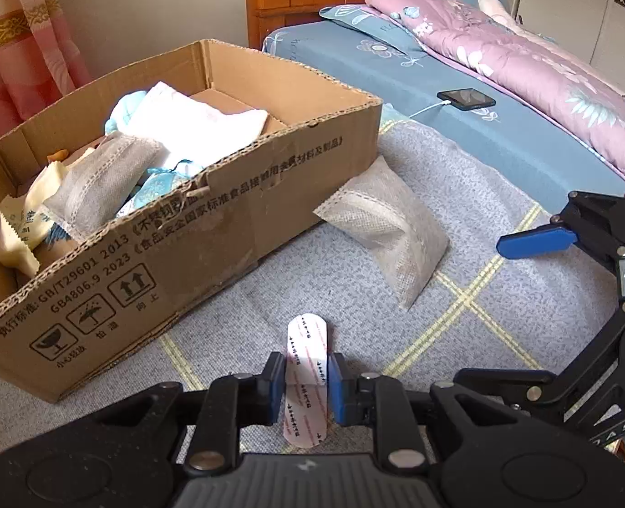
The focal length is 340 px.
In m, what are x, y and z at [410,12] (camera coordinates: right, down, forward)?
(0.291, -0.725, 0.794)

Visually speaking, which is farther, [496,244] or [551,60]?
[551,60]

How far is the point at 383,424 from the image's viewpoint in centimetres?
7.0

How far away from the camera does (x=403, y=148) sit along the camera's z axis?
283mm

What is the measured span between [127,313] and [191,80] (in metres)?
0.286

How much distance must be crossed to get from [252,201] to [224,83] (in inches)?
9.02

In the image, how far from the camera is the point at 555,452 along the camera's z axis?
0.164 ft

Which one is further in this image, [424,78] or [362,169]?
[424,78]

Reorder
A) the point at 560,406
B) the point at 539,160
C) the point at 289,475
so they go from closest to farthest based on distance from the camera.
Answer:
the point at 289,475, the point at 560,406, the point at 539,160

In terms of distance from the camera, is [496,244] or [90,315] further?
[496,244]

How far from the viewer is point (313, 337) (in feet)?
0.553

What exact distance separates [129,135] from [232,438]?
23.4 cm

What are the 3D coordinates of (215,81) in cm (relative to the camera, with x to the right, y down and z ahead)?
(-10.5, -19.2, 32.9)

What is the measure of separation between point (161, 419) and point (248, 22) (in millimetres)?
1243

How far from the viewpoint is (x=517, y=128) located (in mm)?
586

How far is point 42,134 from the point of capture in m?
0.236

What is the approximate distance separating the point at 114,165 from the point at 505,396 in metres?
0.267

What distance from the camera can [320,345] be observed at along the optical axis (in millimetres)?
165

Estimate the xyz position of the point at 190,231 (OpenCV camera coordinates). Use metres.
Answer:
(-0.054, -0.011, 0.143)

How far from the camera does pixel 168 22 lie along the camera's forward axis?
2.838ft

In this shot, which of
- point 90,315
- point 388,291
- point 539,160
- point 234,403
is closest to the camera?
point 234,403

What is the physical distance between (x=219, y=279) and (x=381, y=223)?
0.092m

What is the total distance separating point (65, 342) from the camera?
4.79 inches
